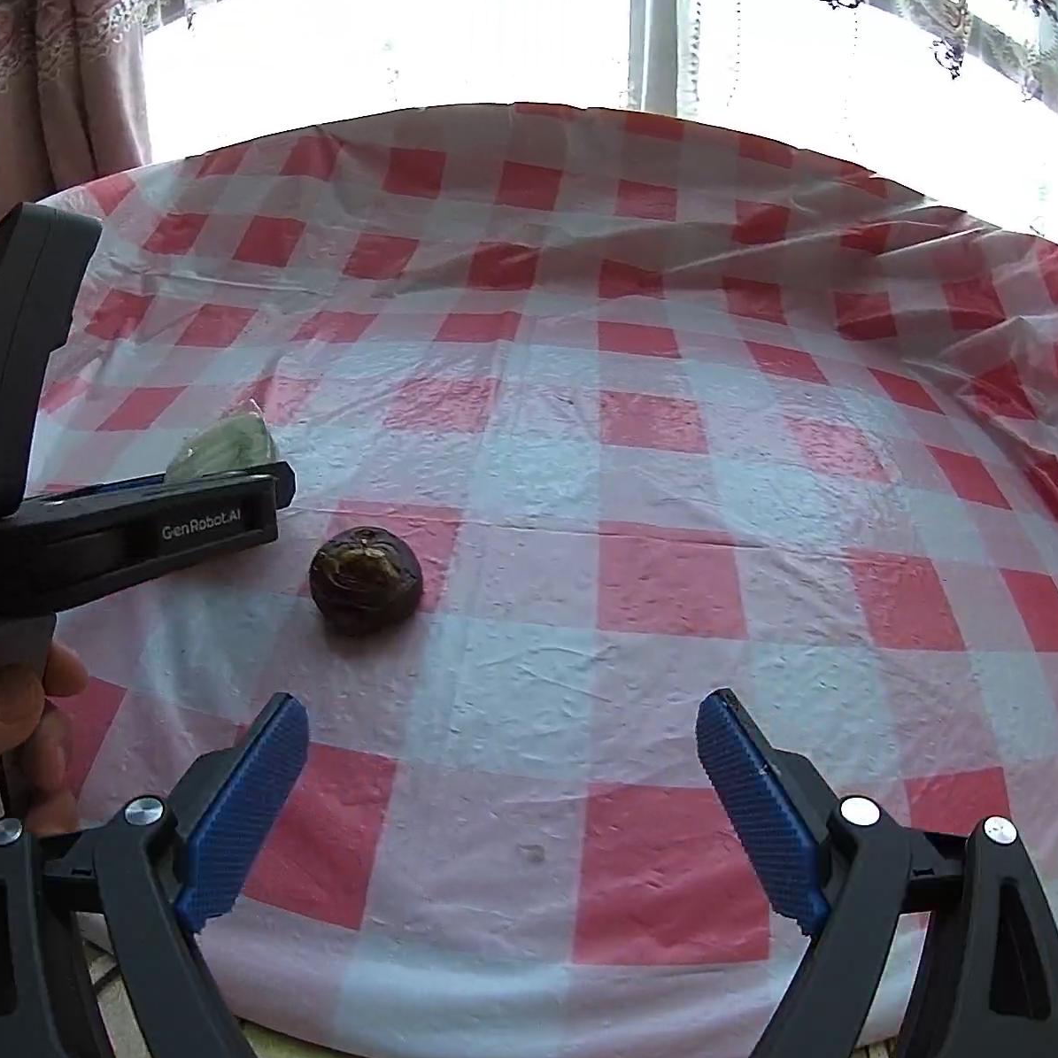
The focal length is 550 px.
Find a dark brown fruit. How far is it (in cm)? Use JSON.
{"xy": [366, 582], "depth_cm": 17.7}
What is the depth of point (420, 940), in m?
0.117
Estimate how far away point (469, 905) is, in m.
0.124
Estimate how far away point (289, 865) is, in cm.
13.0
